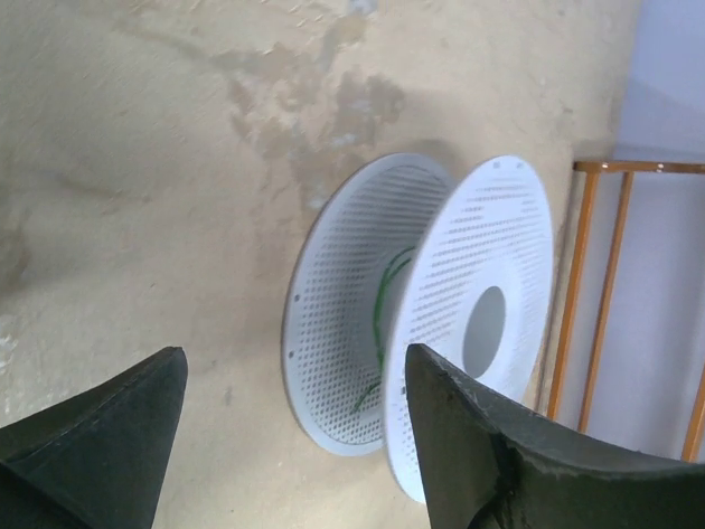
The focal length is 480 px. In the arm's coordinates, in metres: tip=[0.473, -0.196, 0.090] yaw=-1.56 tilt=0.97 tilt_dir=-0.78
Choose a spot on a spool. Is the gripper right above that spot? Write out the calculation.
Spool: at (424, 265)
Spot straight below the gripper: (171, 307)
Error right in the image ≈ 0.082 m
Error up in the image ≈ 0.016 m
Image right, in the arm's axes = (cos(yaw), sin(yaw)) = (cos(-1.56), sin(-1.56)) = (0.011, -1.000)
Image up, in the arm's axes = (-sin(yaw), cos(yaw)) = (1.000, 0.011)
Move = error right · image right + error up · image up = 0.082 · (0.011, -1.000) + 0.016 · (1.000, 0.011) = (0.017, -0.082) m
New position = tip + move = (0.473, -0.196) + (0.017, -0.082) = (0.490, -0.278) m
Length of the move = √(0.017² + (-0.082)²) = 0.084 m
Lined up (within 0.02 m)? 0.084 ≥ 0.02, so no
